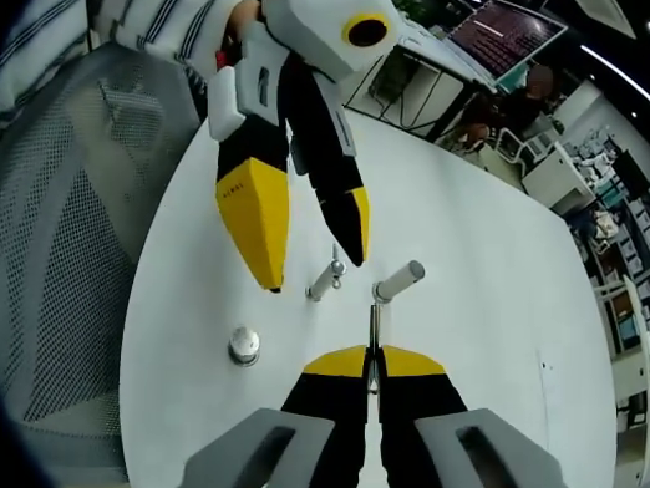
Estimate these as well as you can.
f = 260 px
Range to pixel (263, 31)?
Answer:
10.3 cm
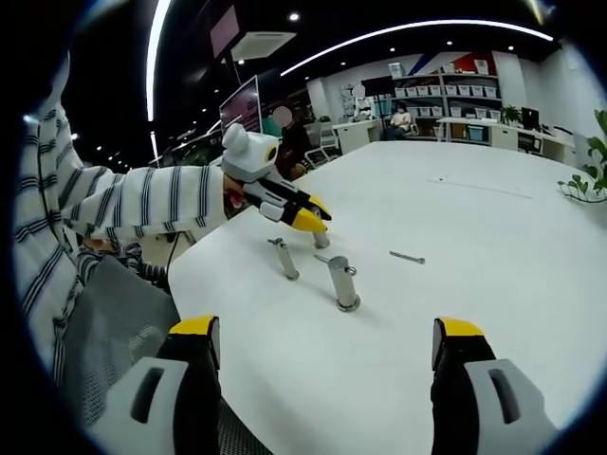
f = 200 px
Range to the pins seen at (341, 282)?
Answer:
18.8 cm
